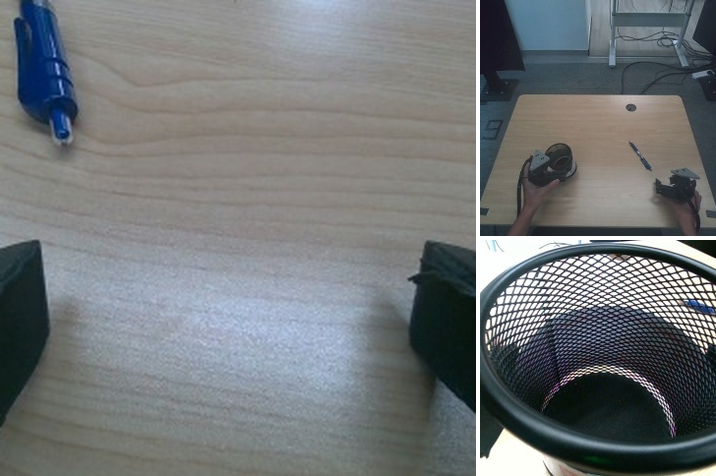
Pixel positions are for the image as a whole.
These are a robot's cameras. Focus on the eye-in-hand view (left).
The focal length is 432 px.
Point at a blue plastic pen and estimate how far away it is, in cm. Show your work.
Position in the image: (42, 68)
Edges: (18, 78), (68, 67)
Span in the image = sqrt((68 - 18)^2 + (78 - 67)^2) = 51 px
Real span: about 1.6 cm
Depth = focal length * real span / span in the image = 432 * 1.6 / 51 = 13.6 cm
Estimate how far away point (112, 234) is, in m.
0.113
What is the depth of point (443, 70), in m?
0.141
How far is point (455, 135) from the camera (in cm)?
12.8
